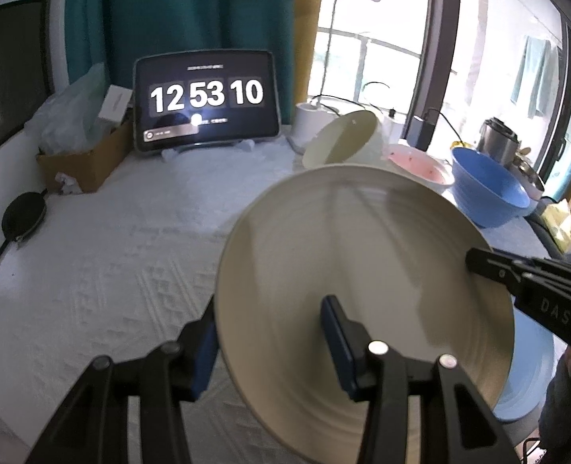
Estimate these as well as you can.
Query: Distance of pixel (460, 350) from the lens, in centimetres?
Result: Roughly 11.6 cm.
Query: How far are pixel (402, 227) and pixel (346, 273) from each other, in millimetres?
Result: ~61 mm
